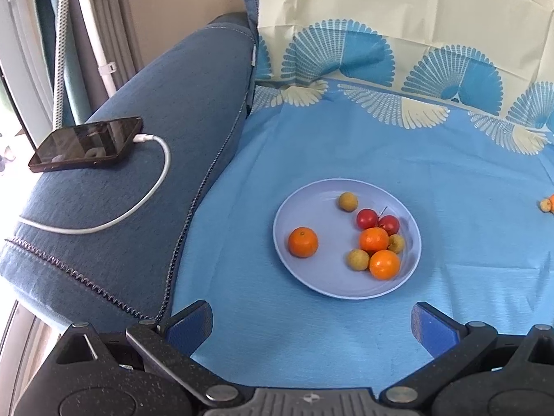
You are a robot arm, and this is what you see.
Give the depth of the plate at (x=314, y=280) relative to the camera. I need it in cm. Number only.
36.6
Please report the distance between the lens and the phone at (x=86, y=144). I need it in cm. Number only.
26.1
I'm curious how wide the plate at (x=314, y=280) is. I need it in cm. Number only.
19.6
